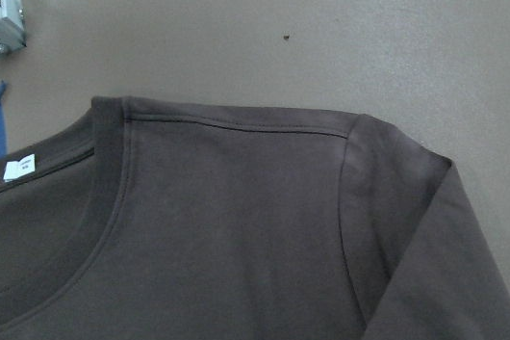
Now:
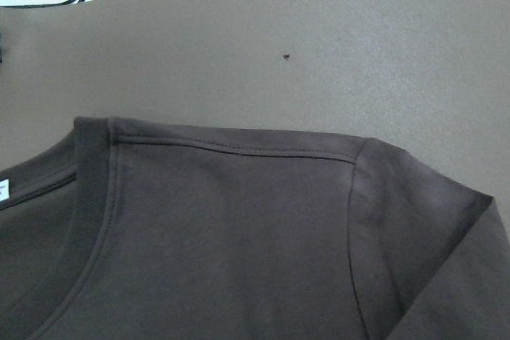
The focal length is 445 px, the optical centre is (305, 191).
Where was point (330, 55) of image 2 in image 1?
[327, 35]
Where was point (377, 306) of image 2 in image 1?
[365, 269]
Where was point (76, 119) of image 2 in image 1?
[93, 99]
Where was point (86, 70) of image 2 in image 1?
[102, 53]
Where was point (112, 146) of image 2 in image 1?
[125, 123]
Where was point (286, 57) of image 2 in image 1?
[286, 38]
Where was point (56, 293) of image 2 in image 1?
[77, 255]
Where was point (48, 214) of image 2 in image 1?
[70, 185]
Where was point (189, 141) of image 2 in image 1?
[195, 118]
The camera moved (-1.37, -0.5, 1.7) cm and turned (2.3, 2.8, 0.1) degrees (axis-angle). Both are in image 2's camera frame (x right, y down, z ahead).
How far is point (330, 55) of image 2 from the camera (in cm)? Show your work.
Same point in image 1: (327, 35)
Lens distortion: small
With the camera's turn undone = (327, 35) rotated by (-2.3, -2.8, -0.1) degrees = (305, 55)
Disparity in x = 305 - 330 = -25 px
Pixels from centre = 305 - 305 = 0 px
Depth = (focal length × move right - pixels from centre × move ahead) / disparity = (445 × (-1.37) - 0 × 1.7) / (-25) = (-609.65 - 0) / (-25) = -609.65 / (-25) = 24.4 cm
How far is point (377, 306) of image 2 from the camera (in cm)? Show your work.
Same point in image 1: (365, 269)
Lens distortion: small
With the camera's turn undone = (365, 269) rotated by (-2.3, -2.8, -0.1) degrees = (344, 287)
Disparity in x = 344 - 377 = -33 px
Pixels from centre = 344 - 305 = 39 px
Depth = (focal length × move right - pixels from centre × move ahead) / disparity = (445 × (-1.37) - 39 × 1.7) / (-33) = (-609.65 - 66.3) / (-33) = -675.95 / (-33) = 20.5 cm
